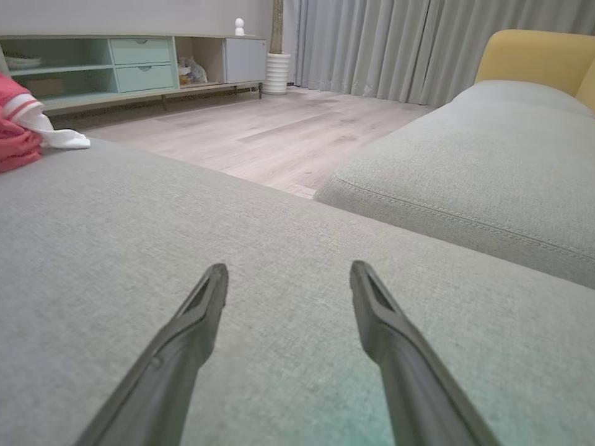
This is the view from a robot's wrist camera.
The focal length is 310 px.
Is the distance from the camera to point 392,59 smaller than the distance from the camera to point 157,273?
no
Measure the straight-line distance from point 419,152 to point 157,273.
44.5cm
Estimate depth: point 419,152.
49.4cm
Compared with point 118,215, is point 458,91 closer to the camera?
no
